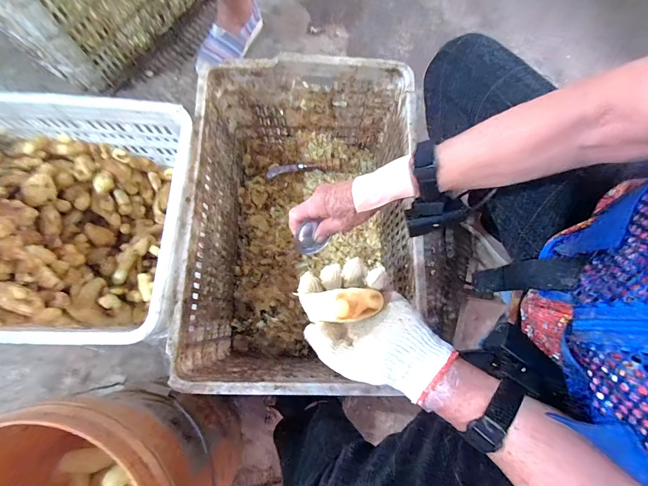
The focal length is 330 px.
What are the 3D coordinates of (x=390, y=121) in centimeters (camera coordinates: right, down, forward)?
(13.3, -24.1, 66.0)

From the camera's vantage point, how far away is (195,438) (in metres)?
0.47

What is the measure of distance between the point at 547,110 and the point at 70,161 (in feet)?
2.51

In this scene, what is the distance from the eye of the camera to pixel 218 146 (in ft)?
2.00

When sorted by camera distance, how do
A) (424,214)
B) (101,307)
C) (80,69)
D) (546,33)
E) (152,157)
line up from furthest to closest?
(546,33), (80,69), (152,157), (101,307), (424,214)

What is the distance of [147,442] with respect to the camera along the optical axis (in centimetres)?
37.0

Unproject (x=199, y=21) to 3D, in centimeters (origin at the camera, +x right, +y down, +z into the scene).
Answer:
(-33.8, -60.2, 90.3)

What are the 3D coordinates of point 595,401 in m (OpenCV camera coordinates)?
(0.196, 0.114, 0.240)

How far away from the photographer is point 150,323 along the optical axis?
17.03 inches

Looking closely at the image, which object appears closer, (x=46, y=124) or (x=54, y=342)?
(x=54, y=342)

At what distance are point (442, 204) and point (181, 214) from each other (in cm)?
35.9

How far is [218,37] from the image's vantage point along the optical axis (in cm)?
82.6

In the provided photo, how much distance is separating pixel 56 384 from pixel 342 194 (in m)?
0.73

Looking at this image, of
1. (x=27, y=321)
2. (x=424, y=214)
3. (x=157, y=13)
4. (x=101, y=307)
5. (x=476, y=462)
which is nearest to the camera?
(x=476, y=462)

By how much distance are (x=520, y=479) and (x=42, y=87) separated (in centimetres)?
125.3

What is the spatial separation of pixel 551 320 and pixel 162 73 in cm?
99.9

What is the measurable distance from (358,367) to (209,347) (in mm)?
352

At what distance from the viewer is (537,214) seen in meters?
0.42

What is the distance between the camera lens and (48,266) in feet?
1.90

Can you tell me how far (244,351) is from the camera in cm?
69.4

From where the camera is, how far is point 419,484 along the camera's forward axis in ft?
0.90

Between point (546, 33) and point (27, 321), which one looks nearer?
point (27, 321)

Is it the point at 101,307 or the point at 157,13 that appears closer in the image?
the point at 101,307
